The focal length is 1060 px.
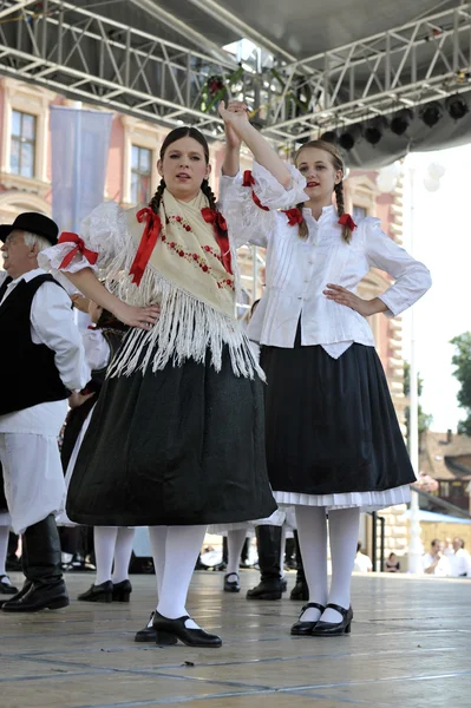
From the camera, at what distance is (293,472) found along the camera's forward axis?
150 inches

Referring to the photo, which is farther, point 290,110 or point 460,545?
point 460,545

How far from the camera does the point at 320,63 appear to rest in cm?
1178

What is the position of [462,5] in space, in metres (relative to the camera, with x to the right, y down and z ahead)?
(2.16, -3.33, 10.14)

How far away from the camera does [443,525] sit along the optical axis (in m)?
33.3

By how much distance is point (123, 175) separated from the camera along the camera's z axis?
75.6ft

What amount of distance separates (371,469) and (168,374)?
0.99m

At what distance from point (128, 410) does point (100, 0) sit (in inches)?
348

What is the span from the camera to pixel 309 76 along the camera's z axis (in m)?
11.9

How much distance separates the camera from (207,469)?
3.11 m

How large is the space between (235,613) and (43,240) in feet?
6.11

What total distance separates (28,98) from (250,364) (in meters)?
19.1

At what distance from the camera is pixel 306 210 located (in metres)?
4.13

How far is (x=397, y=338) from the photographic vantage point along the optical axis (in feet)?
96.8

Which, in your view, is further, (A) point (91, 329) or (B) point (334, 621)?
(A) point (91, 329)

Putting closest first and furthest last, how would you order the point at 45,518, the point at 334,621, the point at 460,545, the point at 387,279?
the point at 334,621 < the point at 45,518 < the point at 460,545 < the point at 387,279

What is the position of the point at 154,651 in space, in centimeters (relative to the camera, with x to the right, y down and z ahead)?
(-23, 83, 295)

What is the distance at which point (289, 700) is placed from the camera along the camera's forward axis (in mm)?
2115

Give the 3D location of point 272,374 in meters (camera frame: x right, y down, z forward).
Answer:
(0.14, 0.08, 3.95)

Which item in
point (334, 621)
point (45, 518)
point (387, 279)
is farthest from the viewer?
point (387, 279)

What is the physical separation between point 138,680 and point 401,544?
25.8 metres

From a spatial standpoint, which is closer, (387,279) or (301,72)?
(301,72)

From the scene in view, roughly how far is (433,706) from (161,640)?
1.23 m
